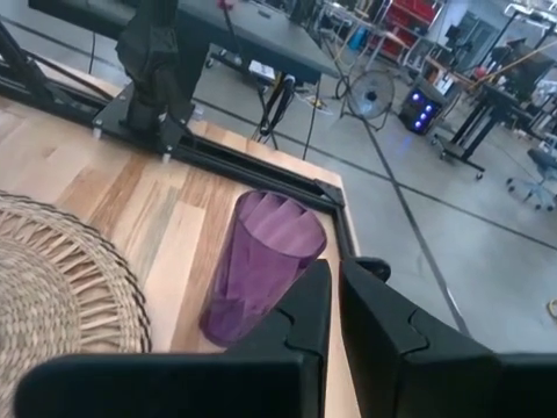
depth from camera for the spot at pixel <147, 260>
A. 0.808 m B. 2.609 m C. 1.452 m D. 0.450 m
D. 0.450 m
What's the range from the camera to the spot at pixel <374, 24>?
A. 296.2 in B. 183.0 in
B. 183.0 in
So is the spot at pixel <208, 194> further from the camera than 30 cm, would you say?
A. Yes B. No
A. Yes
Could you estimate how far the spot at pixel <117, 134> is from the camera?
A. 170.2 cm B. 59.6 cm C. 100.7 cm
B. 59.6 cm
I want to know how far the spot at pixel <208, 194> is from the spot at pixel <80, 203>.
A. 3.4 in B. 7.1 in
B. 7.1 in
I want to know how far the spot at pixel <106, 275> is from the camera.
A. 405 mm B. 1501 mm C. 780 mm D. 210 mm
A. 405 mm
